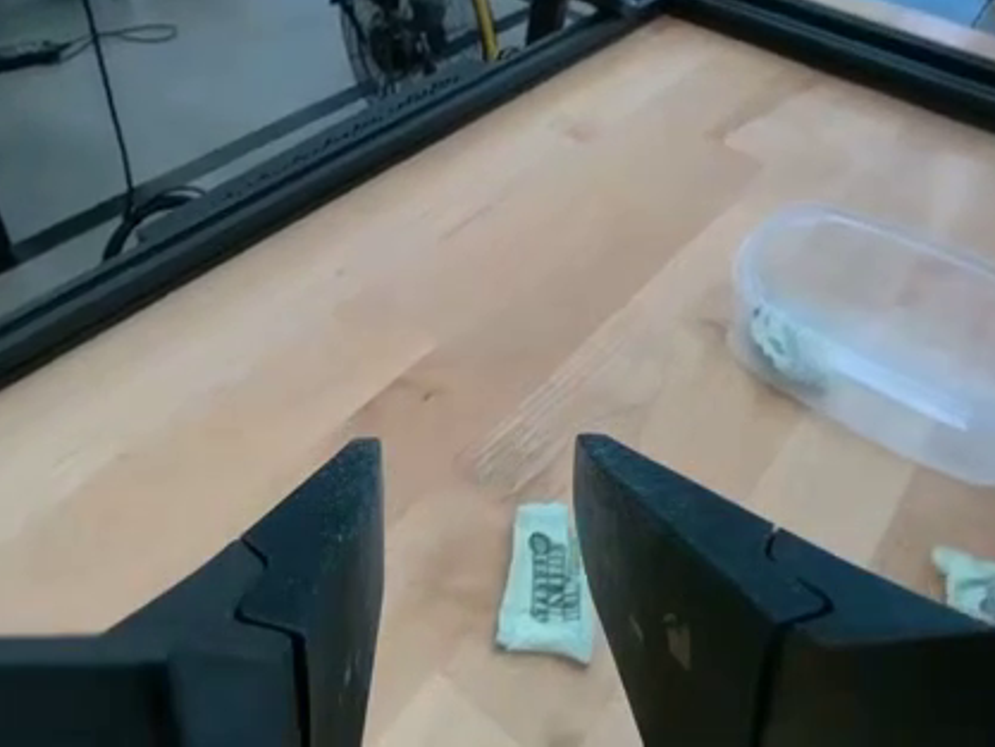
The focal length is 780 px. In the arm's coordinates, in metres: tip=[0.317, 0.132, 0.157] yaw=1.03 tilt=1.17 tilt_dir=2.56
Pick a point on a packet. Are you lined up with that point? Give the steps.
Packet: pixel (542, 581)
Going straight down, the gripper lands: below the image
Gap right in the image ~ 0.053 m
Gap up in the image ~ 0.071 m
Image right, in the arm's axes = (cos(yaw), sin(yaw)) = (cos(1.03), sin(1.03)) = (0.515, 0.857)
Image up, in the arm's axes = (-sin(yaw), cos(yaw)) = (-0.857, 0.515)
Move = gap right * image right + gap up * image up = 0.053 * (0.515, 0.857) + 0.071 * (-0.857, 0.515) = (-0.034, 0.082) m
Target = tip + move = (0.317, 0.132) + (-0.034, 0.082) = (0.283, 0.214) m
Length of the move = sqrt((-0.034)**2 + 0.082**2) = 0.089 m
Lined up (within 0.02 m)? 0.089 >= 0.02, so no
